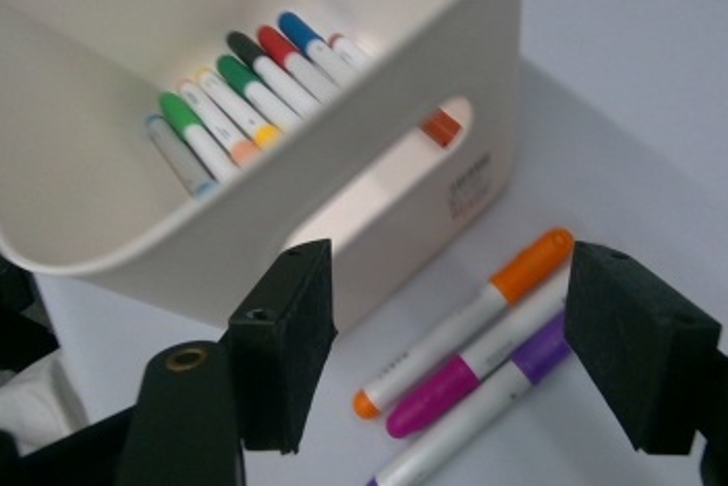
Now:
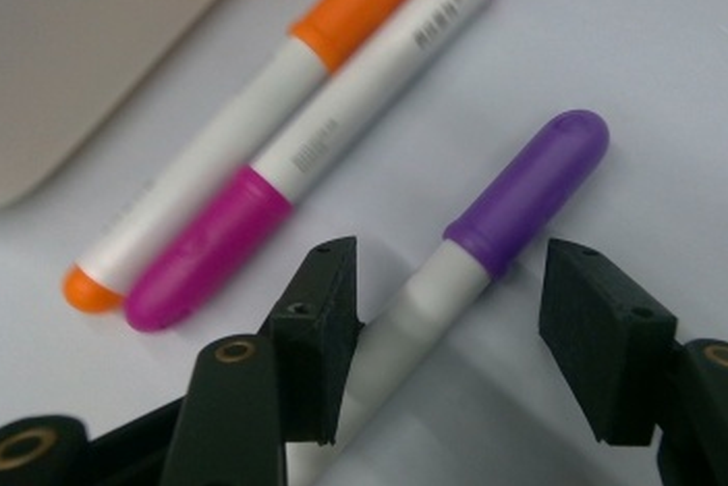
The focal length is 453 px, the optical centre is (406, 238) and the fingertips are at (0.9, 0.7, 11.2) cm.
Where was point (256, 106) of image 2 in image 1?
[466, 321]
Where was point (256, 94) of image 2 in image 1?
[467, 315]
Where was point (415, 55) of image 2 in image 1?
[559, 307]
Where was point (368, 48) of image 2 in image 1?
[533, 298]
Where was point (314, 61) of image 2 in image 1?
[501, 299]
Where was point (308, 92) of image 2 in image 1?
[496, 315]
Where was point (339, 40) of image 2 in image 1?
[516, 290]
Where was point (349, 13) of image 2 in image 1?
[524, 275]
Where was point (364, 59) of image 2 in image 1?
[530, 305]
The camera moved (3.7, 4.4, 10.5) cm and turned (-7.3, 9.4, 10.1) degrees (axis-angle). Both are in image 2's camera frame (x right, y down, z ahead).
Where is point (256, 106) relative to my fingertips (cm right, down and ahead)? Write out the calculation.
Match in image 1: (466, 321)
Lens distortion: small
Without the rotation = (466, 321) rotated by (7.3, -9.4, -10.1) degrees = (400, 257)
Disparity in y = 257 - 106 = 151 px
Pixels from centre = 257 - 238 = 19 px
Depth = (focal length * move down - pixels from centre * move ahead) / disparity = (453 * 4.4 - 19 * 10.5) / 151 = (1993.2 - 199.5) / 151 = 1793.7 / 151 = 11.9 cm
Right of the camera = (x - centre x) * depth / focal length = (256 - 406) * 11.9 / 453 = -3.9 cm
Down from the camera = (y - centre y) * depth / focal length = (106 - 238) * 11.9 / 453 = -3.5 cm
Offset = (right, down, depth) - fingertips = (-3.9, -3.5, 11.9) - (0.9, 0.7, 11.2) = (-4.8, -4.2, 0.7) cm
Would closing now pinch that exact spot? no
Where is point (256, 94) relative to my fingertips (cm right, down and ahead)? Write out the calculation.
Match in image 1: (467, 315)
Lens distortion: small
Without the rotation = (467, 315) rotated by (7.3, -9.4, -10.1) degrees = (400, 251)
Disparity in y = 251 - 94 = 157 px
Pixels from centre = 251 - 238 = 13 px
Depth = (focal length * move down - pixels from centre * move ahead) / disparity = (453 * 4.4 - 13 * 10.5) / 157 = (1993.2 - 136.5) / 157 = 1856.7 / 157 = 11.8 cm
Right of the camera = (x - centre x) * depth / focal length = (256 - 406) * 11.8 / 453 = -3.9 cm
Down from the camera = (y - centre y) * depth / focal length = (94 - 238) * 11.8 / 453 = -3.8 cm
Offset = (right, down, depth) - fingertips = (-3.9, -3.8, 11.8) - (0.9, 0.7, 11.2) = (-4.8, -4.5, 0.6) cm
Would closing now pinch that exact spot? no
